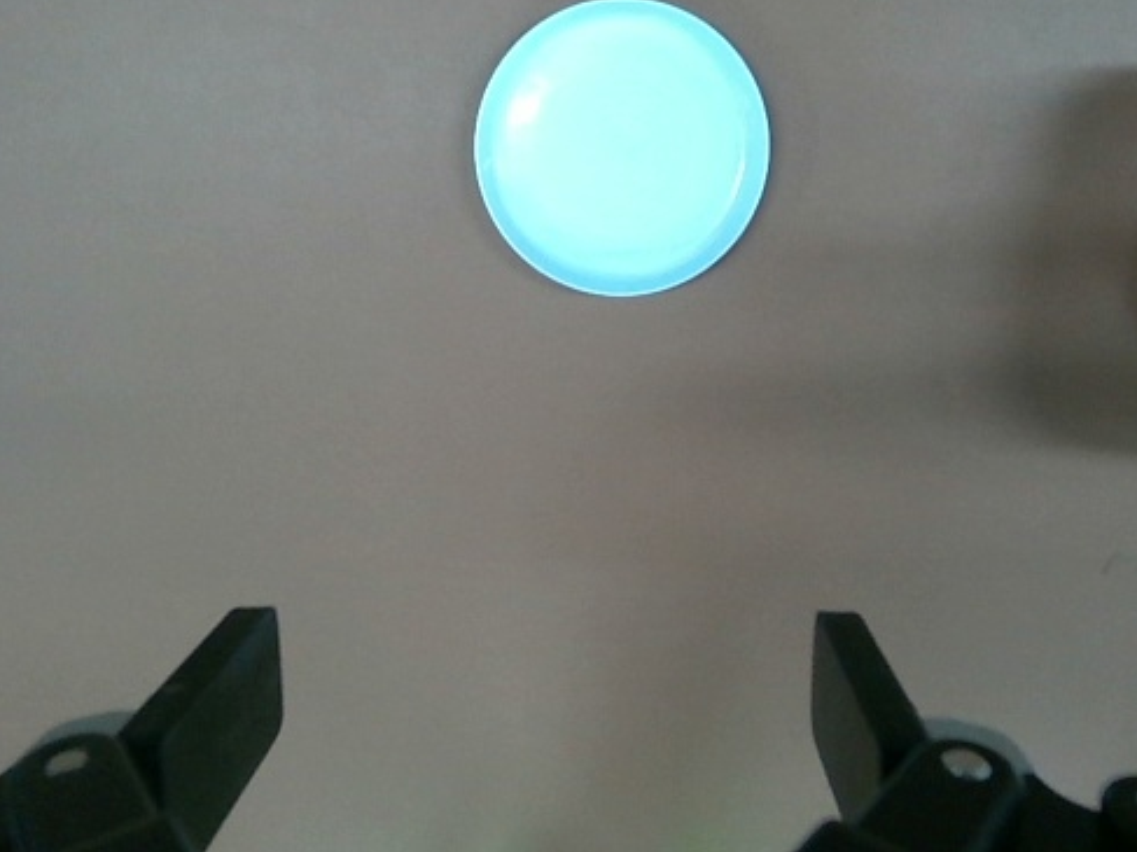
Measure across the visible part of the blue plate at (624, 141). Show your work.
Physical size ≈ 18.7 cm
Opposite edges: (475, 147), (769, 147)
Size in pixels = 769 - 475 = 294 px
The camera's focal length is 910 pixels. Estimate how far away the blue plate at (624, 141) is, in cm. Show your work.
Distance = focal length × physical size / size in pixels = 910 × 18.7 / 294 = 57.9 cm
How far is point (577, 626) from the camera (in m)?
0.647
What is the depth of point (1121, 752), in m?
0.660
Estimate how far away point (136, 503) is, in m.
0.634
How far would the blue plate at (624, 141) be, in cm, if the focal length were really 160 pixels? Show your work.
Distance = focal length × physical size / size in pixels = 160 × 18.7 / 294 = 10.2 cm
